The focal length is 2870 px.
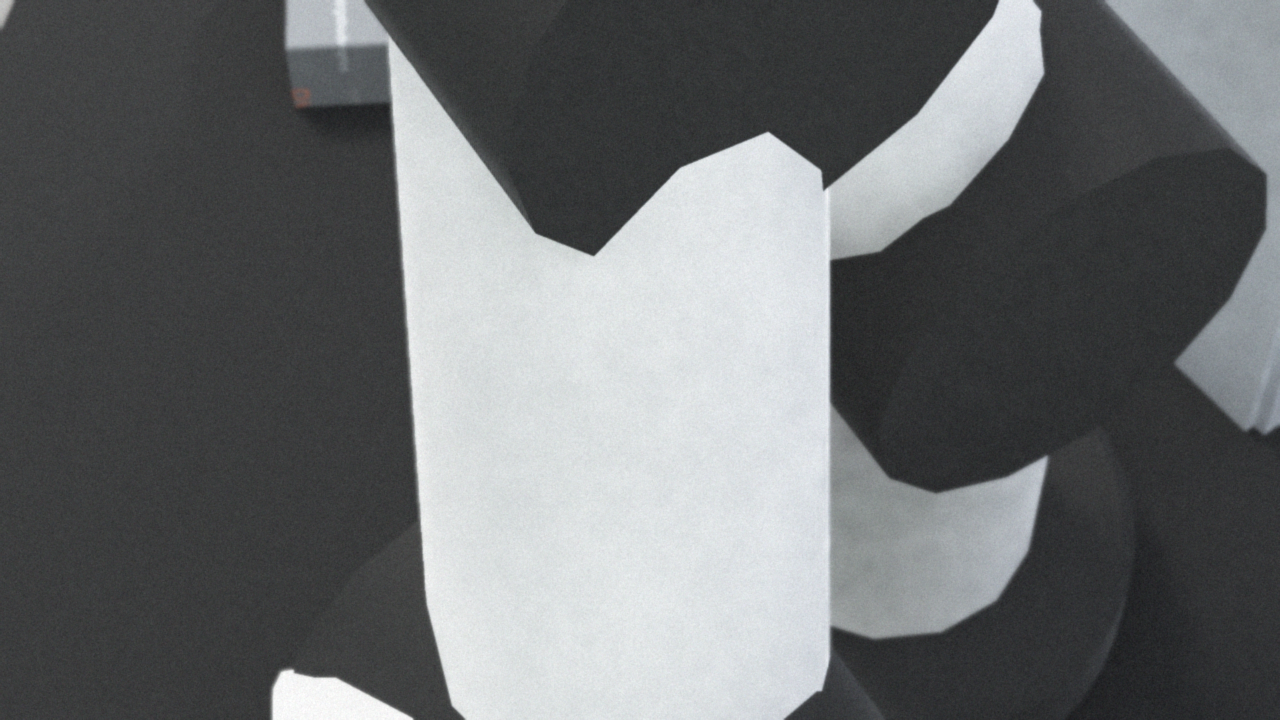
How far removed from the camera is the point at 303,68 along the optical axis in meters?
0.92

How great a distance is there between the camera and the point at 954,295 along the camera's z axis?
602mm

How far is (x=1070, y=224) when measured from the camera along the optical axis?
60.6cm

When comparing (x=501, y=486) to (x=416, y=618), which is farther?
(x=416, y=618)

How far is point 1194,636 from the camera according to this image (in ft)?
2.69

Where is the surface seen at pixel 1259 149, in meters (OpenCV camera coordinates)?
(0.167, -0.057, 0.776)

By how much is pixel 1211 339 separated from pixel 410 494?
0.24 metres

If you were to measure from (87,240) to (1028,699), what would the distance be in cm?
33.2

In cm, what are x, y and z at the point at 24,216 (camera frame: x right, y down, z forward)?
(-19.4, -4.5, 90.6)

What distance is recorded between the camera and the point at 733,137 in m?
0.51

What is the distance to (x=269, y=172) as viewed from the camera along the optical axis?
91.6cm

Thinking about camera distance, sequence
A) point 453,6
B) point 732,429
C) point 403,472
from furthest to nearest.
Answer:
point 403,472 > point 732,429 > point 453,6

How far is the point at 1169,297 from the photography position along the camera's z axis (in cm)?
65.9

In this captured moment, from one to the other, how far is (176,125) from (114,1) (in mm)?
59

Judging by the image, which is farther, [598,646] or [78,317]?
[78,317]

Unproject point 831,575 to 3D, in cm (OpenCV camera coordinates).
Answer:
(5.1, 5.7, 76.0)

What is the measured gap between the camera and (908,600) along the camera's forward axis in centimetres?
76.4

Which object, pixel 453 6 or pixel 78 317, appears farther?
pixel 78 317

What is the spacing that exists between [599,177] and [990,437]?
0.635 ft

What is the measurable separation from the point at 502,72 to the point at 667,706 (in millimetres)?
146

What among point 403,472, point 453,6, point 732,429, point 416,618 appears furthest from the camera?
point 403,472

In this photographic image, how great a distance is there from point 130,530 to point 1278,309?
13.25 inches

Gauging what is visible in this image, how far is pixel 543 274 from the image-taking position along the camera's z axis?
0.52 meters
